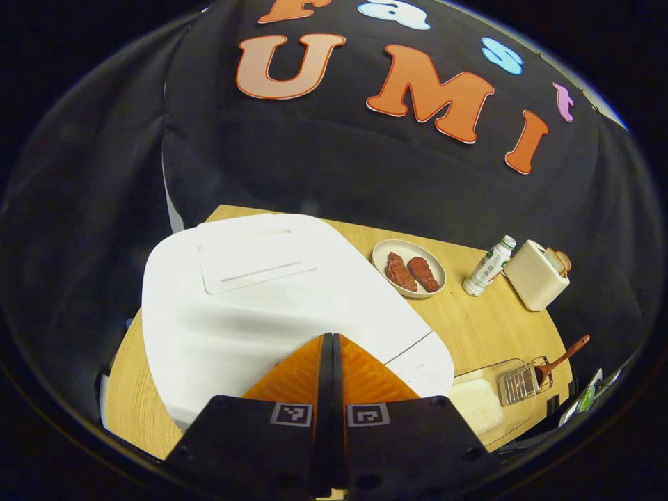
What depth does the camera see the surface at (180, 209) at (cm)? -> 73.8 cm.
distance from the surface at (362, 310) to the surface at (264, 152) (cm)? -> 62.9 cm.
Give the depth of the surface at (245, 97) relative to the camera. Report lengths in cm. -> 47.6 cm.
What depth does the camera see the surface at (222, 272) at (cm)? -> 18.2 cm.
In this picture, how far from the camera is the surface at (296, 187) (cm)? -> 67.7 cm.
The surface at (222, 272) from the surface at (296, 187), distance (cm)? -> 55.5 cm.
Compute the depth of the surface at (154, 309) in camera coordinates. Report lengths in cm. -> 13.4 cm.
